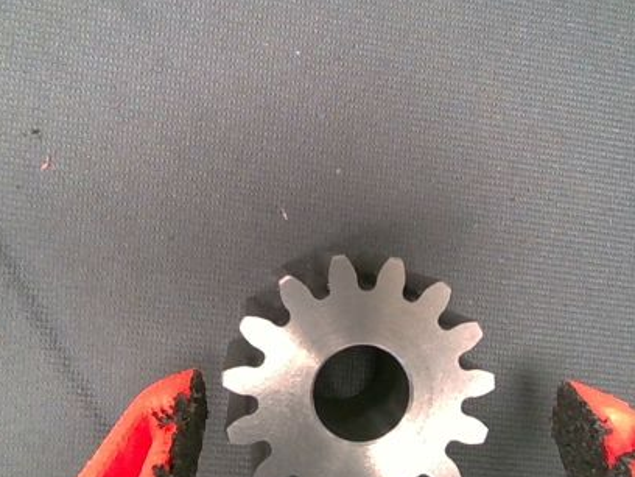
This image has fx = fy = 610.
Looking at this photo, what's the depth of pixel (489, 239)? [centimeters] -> Around 11.8 cm
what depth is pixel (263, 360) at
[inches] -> Around 3.6 in
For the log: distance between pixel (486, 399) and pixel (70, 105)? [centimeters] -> Around 9.6 cm
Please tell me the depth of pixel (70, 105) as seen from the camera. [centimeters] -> Around 11.0 cm
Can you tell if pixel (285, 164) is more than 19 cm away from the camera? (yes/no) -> No
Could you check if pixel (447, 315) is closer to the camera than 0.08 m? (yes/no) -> No
